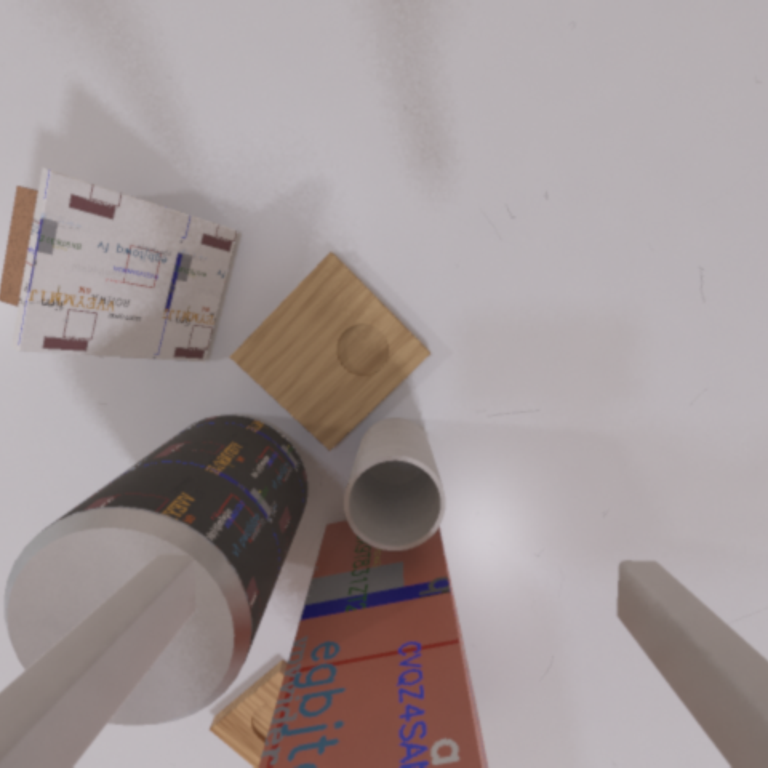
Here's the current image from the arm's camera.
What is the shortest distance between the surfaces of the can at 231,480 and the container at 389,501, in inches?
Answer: ~1.0 in.
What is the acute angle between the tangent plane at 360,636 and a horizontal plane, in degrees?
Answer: ~90°.
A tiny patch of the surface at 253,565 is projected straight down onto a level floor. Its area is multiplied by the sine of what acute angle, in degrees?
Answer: ~0°.
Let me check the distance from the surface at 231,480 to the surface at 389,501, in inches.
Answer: ~3.1 in.
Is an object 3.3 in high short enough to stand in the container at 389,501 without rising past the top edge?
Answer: No.
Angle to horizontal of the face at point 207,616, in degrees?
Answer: ~0°.
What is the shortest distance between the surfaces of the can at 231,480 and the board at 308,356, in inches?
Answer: ~0.4 in.
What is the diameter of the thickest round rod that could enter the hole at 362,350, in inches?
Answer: ~1.0 in.
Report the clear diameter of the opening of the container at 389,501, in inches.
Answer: ~1.4 in.
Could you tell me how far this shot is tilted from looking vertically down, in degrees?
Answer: ~12°.
